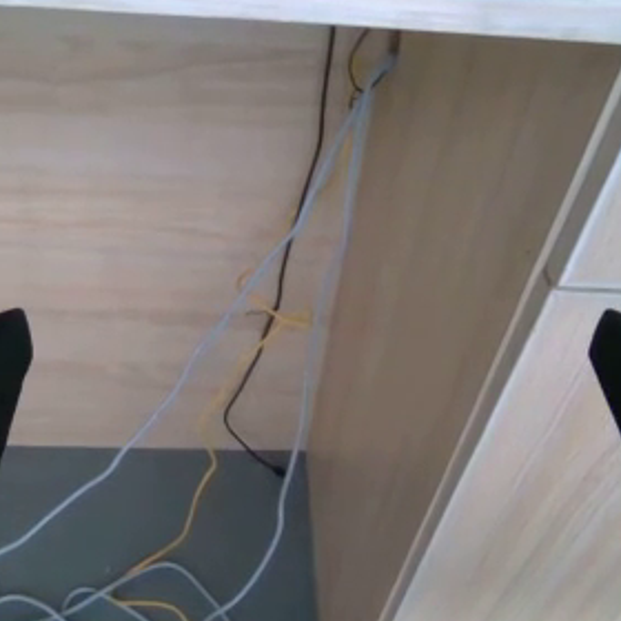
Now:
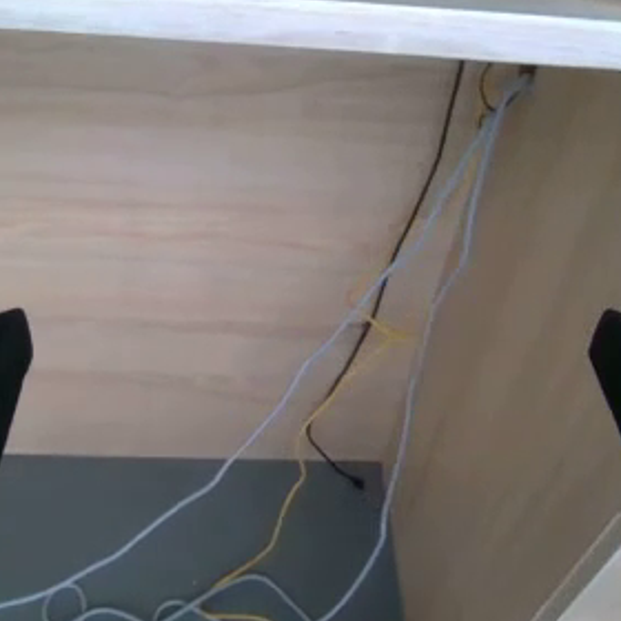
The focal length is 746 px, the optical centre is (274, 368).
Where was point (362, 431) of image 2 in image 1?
[282, 420]
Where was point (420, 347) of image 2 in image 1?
[326, 334]
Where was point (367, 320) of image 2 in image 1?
[267, 307]
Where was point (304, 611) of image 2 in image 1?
[214, 597]
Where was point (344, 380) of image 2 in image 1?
[257, 368]
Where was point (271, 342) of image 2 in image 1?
[180, 330]
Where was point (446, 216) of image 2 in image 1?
[336, 200]
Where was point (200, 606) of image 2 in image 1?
[111, 593]
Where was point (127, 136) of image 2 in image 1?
[9, 121]
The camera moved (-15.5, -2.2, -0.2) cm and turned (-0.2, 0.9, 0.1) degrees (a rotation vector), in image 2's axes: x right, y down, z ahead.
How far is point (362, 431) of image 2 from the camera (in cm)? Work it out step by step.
Match in image 1: (282, 420)
Lens distortion: small
Corrected for the turn = (282, 420) rotated by (0.2, -0.9, -0.1) degrees = (270, 417)
Shift in x = 270 - 362 = -92 px
Pixels from centre = 270 - 274 = -4 px
Depth = (focal length * move right - pixels from centre * move ahead) / shift = (746 * (-15.5) - (-4) * (-0.2)) / (-92) = (-11563 - 0.8) / (-92) = -11563.8 / (-92) = 125.7 cm
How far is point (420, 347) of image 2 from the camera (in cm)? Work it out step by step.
Match in image 1: (326, 334)
Lens distortion: small
Corrected for the turn = (326, 334) rotated by (0.2, -0.9, -0.1) degrees = (314, 331)
Shift in x = 314 - 420 = -106 px
Pixels from centre = 314 - 274 = 40 px
Depth = (focal length * move right - pixels from centre * move ahead) / shift = (746 * (-15.5) - 40 * (-0.2)) / (-106) = (-11563 - (-8)) / (-106) = -11555 / (-106) = 109.0 cm
